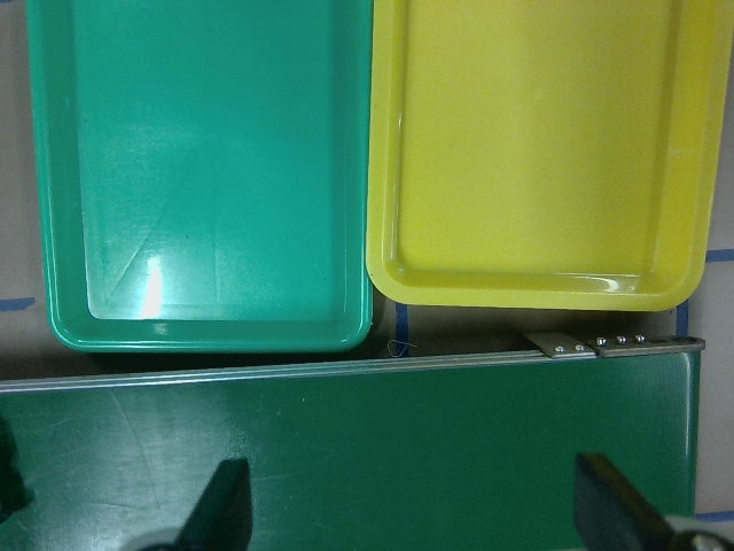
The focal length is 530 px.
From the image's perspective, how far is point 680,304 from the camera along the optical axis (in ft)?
1.374

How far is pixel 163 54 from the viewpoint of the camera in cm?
40.6

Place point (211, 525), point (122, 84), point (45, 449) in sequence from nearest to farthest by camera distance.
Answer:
point (211, 525) → point (45, 449) → point (122, 84)

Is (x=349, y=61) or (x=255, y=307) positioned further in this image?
(x=255, y=307)

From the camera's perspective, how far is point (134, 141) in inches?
16.35

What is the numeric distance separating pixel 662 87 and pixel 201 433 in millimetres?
439

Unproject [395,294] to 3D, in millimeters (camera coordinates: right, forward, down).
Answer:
(21, 411, 13)

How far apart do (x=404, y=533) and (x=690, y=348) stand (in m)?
0.249

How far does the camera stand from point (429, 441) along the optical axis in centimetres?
38.5

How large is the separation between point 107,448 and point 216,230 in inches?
7.04

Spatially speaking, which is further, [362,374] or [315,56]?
[315,56]

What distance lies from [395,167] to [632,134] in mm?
193

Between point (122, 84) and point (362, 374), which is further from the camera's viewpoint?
point (122, 84)

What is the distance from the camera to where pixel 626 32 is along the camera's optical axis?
41.3cm

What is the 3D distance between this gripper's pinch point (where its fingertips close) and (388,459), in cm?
23.8

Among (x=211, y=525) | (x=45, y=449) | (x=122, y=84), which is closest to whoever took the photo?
(x=211, y=525)

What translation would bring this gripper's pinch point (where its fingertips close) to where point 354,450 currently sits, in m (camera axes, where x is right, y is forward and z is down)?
(-0.022, 0.224, 0.067)

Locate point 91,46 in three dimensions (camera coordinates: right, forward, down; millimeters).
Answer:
(-210, 403, -175)

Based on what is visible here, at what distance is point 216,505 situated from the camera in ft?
0.392

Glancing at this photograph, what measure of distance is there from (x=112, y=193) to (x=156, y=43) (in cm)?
12.0

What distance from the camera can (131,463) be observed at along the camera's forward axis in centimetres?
38.0

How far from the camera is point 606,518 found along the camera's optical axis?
125mm

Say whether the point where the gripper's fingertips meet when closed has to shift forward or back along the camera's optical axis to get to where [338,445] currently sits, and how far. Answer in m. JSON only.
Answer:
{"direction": "forward", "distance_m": 0.223}

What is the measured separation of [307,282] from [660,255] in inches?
11.37

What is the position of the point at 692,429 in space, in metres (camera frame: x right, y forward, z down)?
(0.239, 0.391, 0.113)

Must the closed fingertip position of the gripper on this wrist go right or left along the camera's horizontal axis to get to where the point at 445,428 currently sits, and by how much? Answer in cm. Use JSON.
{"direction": "right", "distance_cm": 4.3}

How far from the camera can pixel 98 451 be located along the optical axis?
14.85 inches
